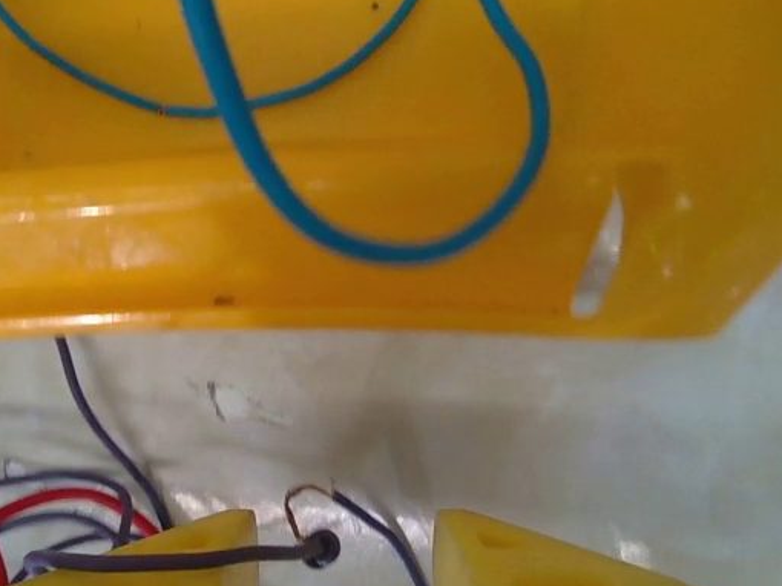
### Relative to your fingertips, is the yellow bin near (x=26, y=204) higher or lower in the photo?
The yellow bin near (x=26, y=204) is higher in the photo.

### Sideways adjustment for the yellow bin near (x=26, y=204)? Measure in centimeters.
Looks like 3.6 centimeters to the left.

